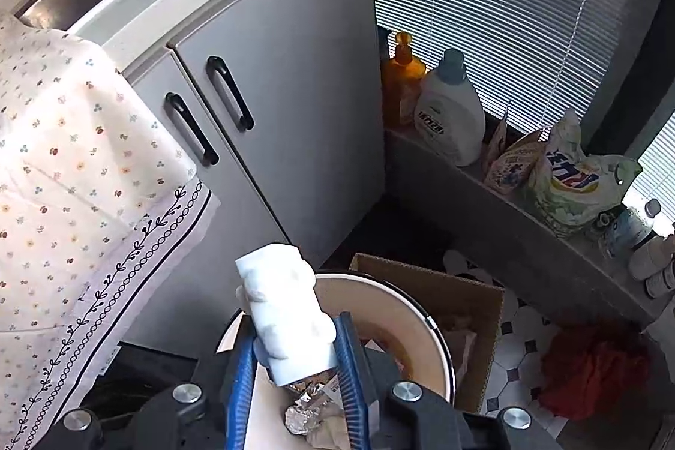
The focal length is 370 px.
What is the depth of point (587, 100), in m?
0.464
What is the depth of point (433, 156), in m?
0.749
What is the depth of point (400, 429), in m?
0.068
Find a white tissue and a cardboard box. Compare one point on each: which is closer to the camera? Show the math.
White tissue: at (294, 333), depth ≈ 10.2 cm
Cardboard box: at (444, 295), depth ≈ 63.9 cm
Comparison: 10.2 < 63.9
Answer: white tissue
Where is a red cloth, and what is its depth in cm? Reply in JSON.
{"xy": [591, 366], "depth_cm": 60.0}
